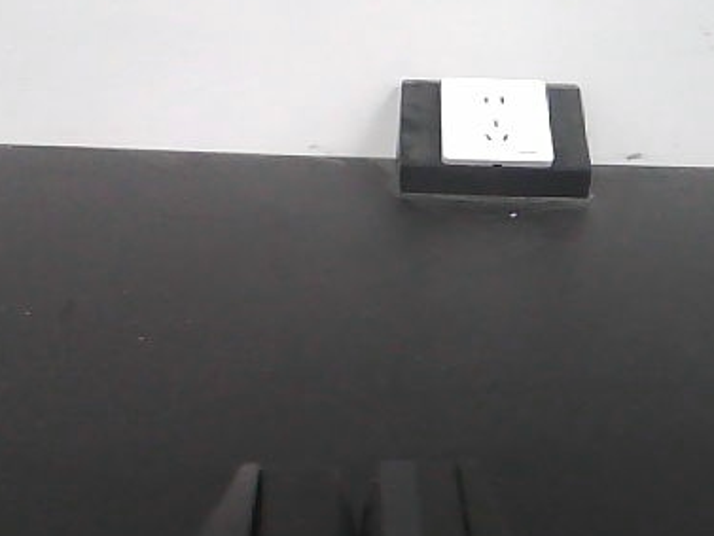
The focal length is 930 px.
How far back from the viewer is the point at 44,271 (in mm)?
582

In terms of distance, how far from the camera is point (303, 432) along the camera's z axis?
43.1 cm

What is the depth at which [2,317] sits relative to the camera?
0.53 metres

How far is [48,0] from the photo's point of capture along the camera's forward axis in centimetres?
76.6

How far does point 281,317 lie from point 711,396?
0.769 feet

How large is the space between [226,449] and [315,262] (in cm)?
21.5

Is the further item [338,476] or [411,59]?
[411,59]

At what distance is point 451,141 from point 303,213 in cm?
13.7

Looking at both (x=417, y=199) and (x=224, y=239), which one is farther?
(x=417, y=199)

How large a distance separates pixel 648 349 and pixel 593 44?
0.35 meters

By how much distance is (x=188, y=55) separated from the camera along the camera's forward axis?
0.79m

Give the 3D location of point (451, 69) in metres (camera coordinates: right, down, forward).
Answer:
(0.079, -0.167, 0.790)

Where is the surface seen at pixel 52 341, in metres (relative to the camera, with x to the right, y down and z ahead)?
(-0.163, 0.040, 0.502)

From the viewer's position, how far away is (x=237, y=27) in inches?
30.51

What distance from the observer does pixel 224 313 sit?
540 millimetres

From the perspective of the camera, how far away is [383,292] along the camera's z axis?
572 millimetres

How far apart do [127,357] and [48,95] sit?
15.41 inches

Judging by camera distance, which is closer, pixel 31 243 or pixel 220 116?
pixel 31 243

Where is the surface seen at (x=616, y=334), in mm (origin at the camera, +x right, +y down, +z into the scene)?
(147, 38, 531)

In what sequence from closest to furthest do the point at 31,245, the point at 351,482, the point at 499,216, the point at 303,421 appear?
1. the point at 351,482
2. the point at 303,421
3. the point at 31,245
4. the point at 499,216

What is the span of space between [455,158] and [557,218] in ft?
0.31

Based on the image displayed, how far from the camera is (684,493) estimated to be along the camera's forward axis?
1.311ft

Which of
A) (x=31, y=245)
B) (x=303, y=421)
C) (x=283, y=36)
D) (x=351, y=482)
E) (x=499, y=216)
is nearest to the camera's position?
(x=351, y=482)
